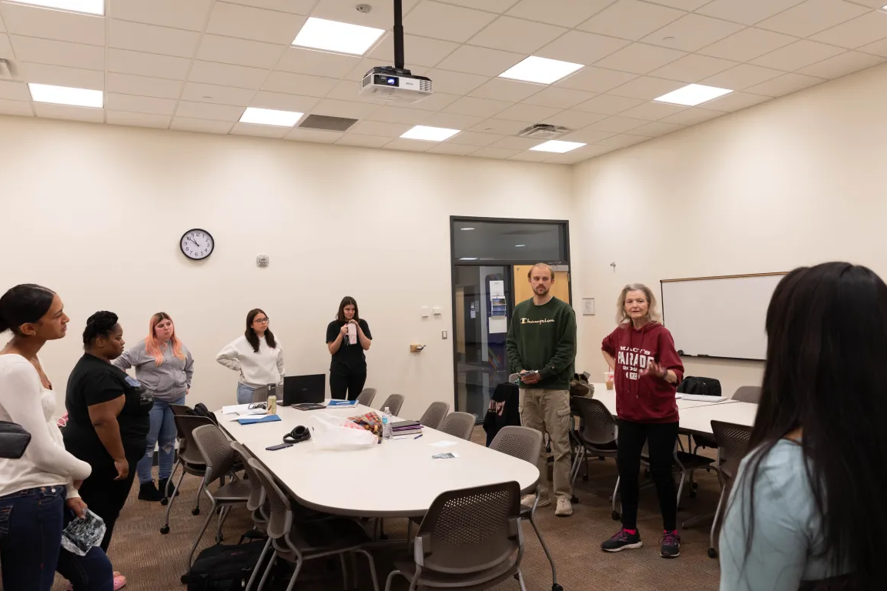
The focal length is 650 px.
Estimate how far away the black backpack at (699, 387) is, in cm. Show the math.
Edges: (677, 386), (721, 389)
Physical size ≈ 39.8 cm
Apparent size = √((721 - 677)² + (389 - 386)²) = 44 px
Depth = focal length × physical size / apparent size = 650 × 39.8 / 44 = 588.0 cm
